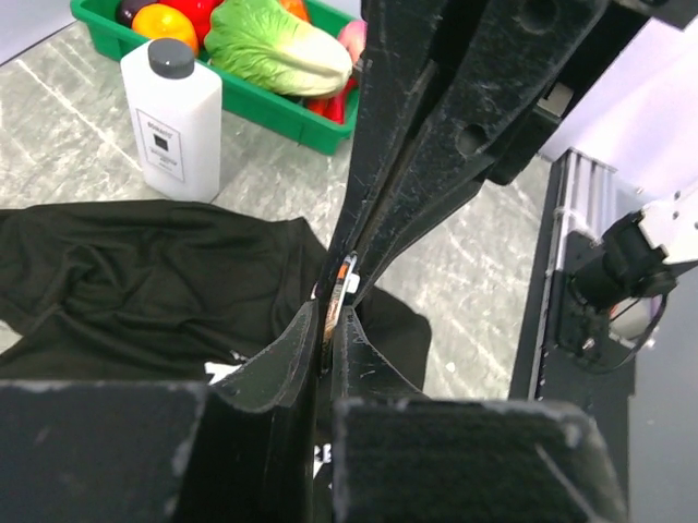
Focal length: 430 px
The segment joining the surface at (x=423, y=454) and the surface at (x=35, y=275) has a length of 18 inches.
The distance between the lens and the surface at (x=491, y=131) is 4 inches.
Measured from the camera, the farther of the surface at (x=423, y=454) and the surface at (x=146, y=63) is the surface at (x=146, y=63).
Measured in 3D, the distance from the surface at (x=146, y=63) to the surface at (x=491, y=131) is 13 inches.
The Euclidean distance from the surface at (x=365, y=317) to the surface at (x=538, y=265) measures 11 inches.
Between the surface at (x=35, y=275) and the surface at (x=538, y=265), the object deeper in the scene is the surface at (x=538, y=265).
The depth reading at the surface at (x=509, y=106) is 4 inches.
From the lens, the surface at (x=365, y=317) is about 18 inches away.
